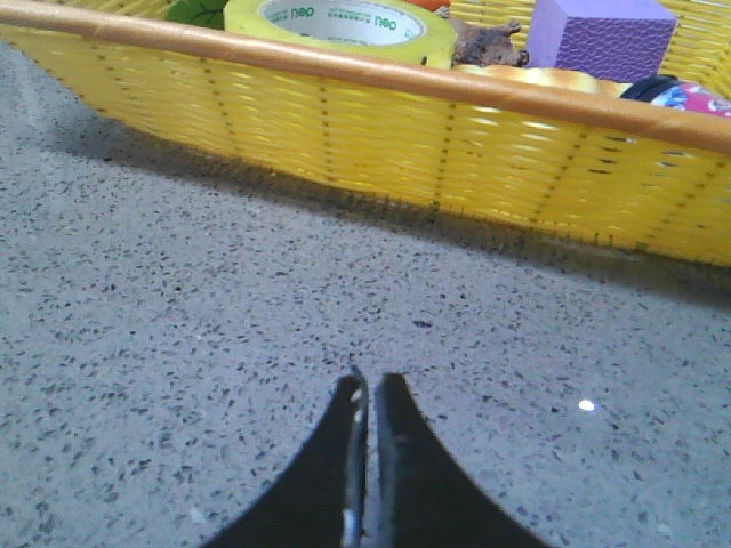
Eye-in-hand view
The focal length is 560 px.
**Question:** farther from camera: the purple block near 601,34 or pixel 400,414?
**Answer:** The purple block near 601,34

**Question:** need distance the basket wall near 377,125 to the tape near 344,24
**Answer:** 14 cm

**Question:** Given 33 cm, is pixel 312,123 nearer the camera than that?
**Answer:** Yes

**Question:** For the basket wall near 377,125 and the tape near 344,24, whose distance to the camera is larger?
**Answer:** The tape

**Question:** How far is pixel 33,430 from me, looking through this camera?
**Answer:** 14 cm

**Question:** What depth would a depth sensor at the camera report for pixel 110,143?
**Answer:** 26 cm

**Question:** I'm trying to tell which is farther from the camera, pixel 324,352 or pixel 79,161.
**Answer:** Pixel 79,161

**Question:** What's the spatial distance between pixel 312,123 and the purple block near 601,34?
**Answer:** 19 cm

